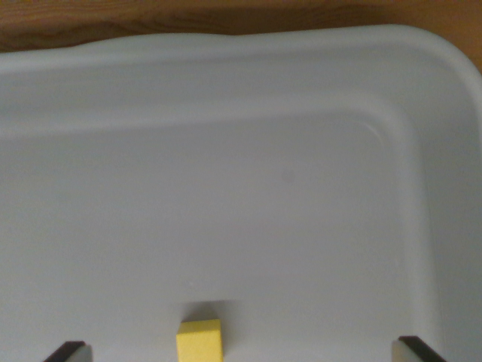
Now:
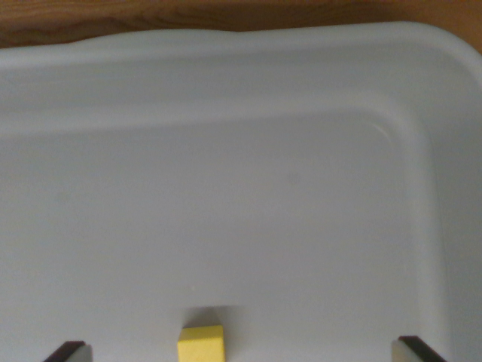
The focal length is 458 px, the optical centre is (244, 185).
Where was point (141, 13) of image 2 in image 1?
[140, 17]
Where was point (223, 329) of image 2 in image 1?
[220, 322]
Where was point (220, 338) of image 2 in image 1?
[217, 331]
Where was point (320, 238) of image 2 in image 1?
[314, 235]
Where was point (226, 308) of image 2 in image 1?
[223, 303]
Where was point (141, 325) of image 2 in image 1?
[141, 320]
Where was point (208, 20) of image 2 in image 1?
[204, 24]
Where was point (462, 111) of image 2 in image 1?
[449, 110]
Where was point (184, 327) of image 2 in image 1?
[183, 321]
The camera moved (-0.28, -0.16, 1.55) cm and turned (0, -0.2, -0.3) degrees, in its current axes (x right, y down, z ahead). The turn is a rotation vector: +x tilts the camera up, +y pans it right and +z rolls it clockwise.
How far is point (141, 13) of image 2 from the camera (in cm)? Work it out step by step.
In image 1: (140, 17)
Lens distortion: small
With the camera's turn undone = (140, 17) rotated by (0, 0.2, 0.3) degrees = (143, 17)
Parallax in y = 17 - 13 = 4 px, too small to triangulate
Depth ~ 49.9 cm
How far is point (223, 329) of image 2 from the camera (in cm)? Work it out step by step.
In image 1: (220, 322)
Lens distortion: small
With the camera's turn undone = (220, 322) rotated by (0, 0.2, 0.3) degrees = (221, 322)
Parallax in y = 322 - 329 = -7 px, too small to triangulate
Depth ~ 48.4 cm
